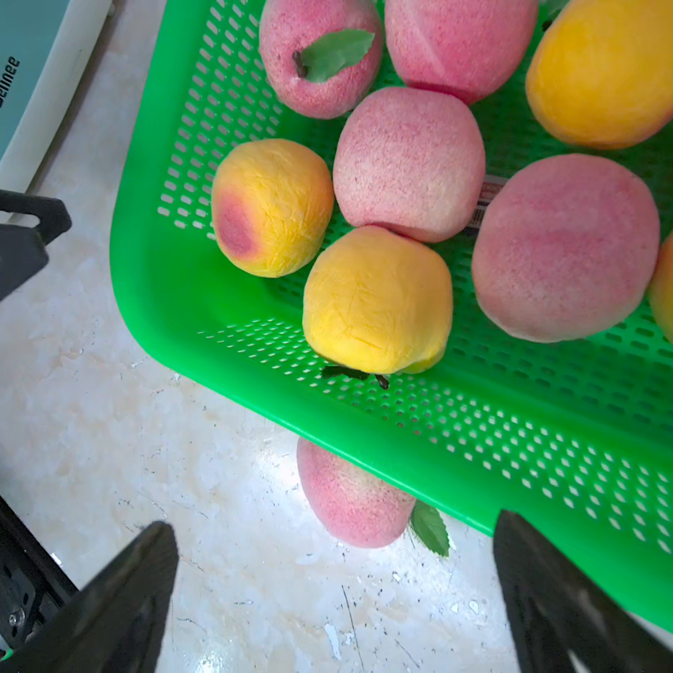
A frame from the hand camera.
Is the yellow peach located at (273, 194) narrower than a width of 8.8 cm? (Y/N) Y
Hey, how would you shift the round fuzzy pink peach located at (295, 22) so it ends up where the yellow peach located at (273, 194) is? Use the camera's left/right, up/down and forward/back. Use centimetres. 1.1 left / 9.1 down / 0.7 back
